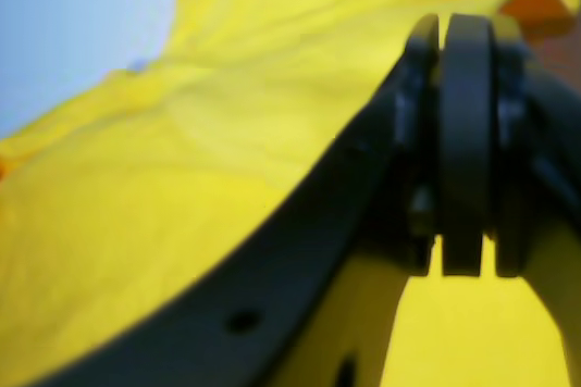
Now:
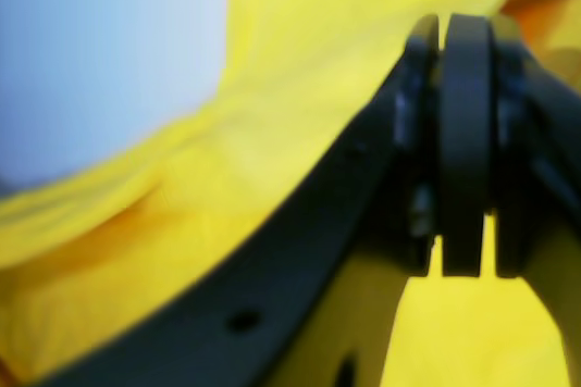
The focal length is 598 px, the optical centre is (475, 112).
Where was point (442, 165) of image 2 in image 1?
on the gripper
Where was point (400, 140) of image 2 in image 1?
on the gripper
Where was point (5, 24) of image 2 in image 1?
out of view
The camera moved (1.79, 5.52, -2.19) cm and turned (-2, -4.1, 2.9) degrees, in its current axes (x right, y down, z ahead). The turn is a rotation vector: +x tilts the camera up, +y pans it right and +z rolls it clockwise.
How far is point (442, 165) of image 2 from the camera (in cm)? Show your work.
Same point in image 1: it moves with the camera, so can't triangulate
Depth: about 9.1 cm
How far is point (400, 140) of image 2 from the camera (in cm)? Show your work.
Same point in image 1: it moves with the camera, so can't triangulate
Depth: about 8.6 cm
